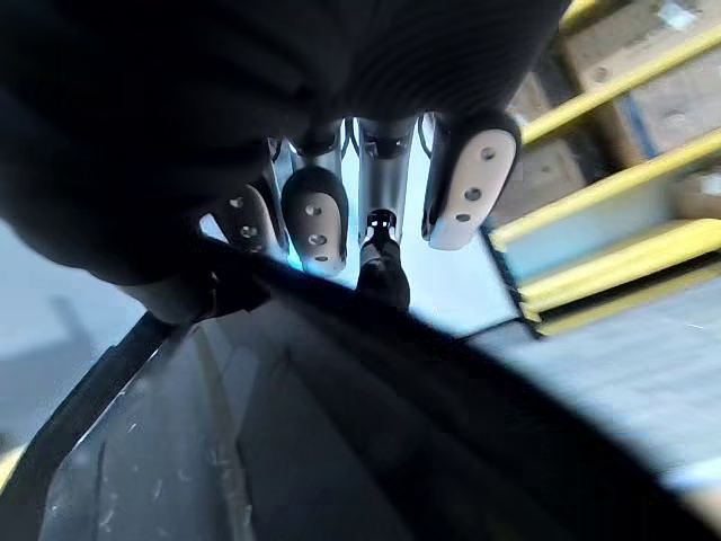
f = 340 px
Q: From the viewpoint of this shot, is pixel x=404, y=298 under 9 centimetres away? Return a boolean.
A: False
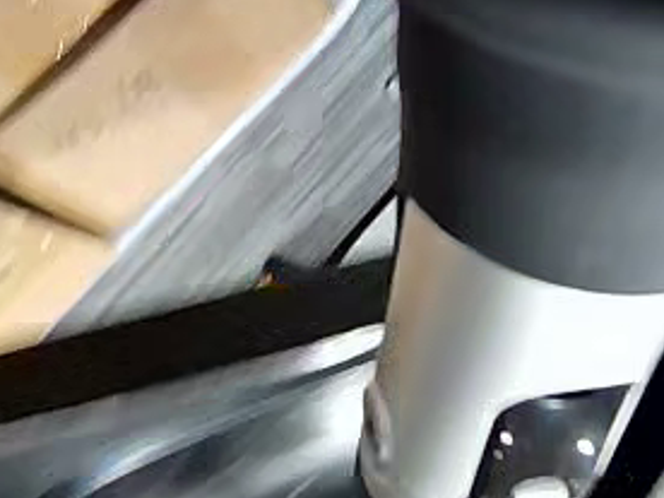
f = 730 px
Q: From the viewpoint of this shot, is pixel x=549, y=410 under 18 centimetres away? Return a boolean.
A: True
